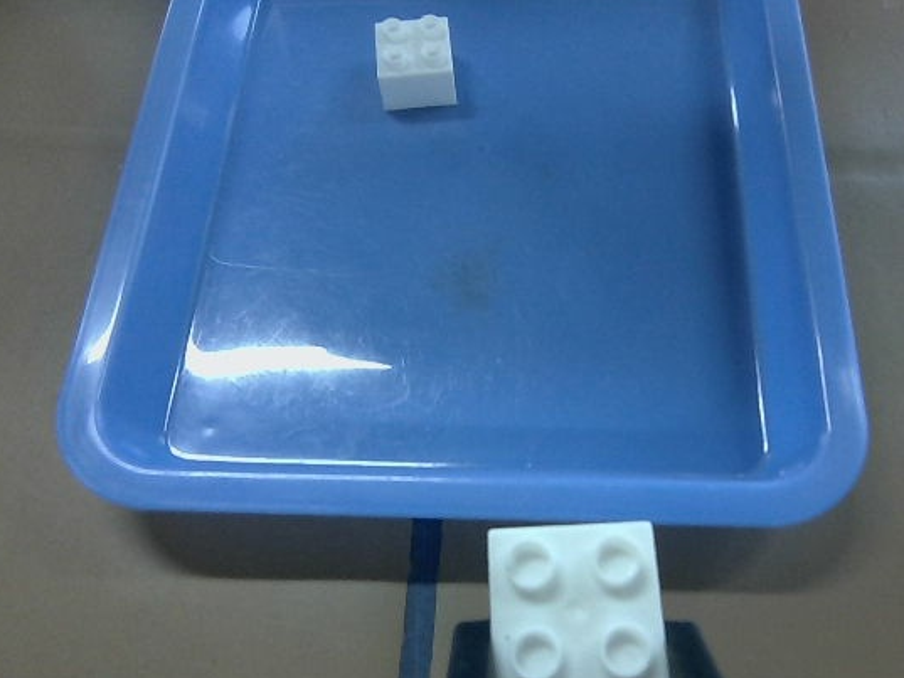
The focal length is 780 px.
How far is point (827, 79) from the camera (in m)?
0.349
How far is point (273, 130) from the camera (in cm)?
33.7
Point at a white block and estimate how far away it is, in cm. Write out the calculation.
Position in the image: (576, 618)
Edge pixels: (490, 618), (660, 608)
Span in the image = √((660 - 490)² + (618 - 608)²) = 170 px
Physical span ≈ 3.2 cm
Distance = focal length · physical span / span in the image = 780 · 3.2 / 170 = 14.7 cm
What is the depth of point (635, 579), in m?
0.148
